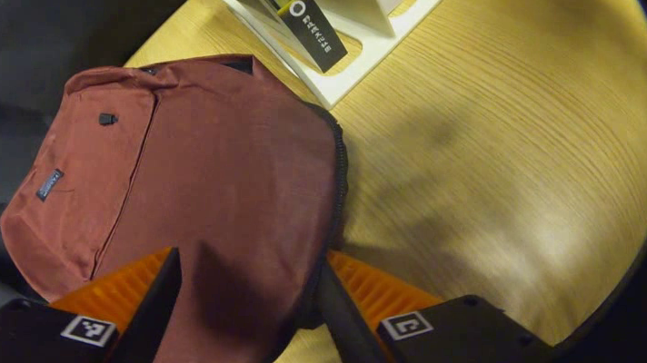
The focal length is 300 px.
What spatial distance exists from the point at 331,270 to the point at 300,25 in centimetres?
18.2

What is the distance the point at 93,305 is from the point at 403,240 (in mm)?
167

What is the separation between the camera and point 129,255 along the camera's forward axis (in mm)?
188

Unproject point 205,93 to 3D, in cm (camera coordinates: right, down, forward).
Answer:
(-9.1, -7.9, 20.4)

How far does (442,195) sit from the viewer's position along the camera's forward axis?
176mm

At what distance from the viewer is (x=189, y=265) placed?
0.548ft

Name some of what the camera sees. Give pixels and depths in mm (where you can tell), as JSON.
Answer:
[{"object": "wooden table", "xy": [517, 122]}, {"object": "maroon schoolbag", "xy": [198, 185], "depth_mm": 187}]

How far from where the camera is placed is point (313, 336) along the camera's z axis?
0.176 m

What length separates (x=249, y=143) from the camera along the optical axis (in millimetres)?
180

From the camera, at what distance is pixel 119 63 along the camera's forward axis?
1.444 feet

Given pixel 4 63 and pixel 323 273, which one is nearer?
pixel 323 273

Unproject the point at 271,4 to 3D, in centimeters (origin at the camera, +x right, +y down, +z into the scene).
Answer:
(-2.6, -13.2, 15.6)

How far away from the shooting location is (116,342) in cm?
5.9

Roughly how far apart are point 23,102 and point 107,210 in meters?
0.462

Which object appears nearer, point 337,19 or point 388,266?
point 388,266

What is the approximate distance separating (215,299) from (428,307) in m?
0.119

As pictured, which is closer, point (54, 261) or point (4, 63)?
point (54, 261)

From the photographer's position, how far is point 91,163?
22.8 centimetres
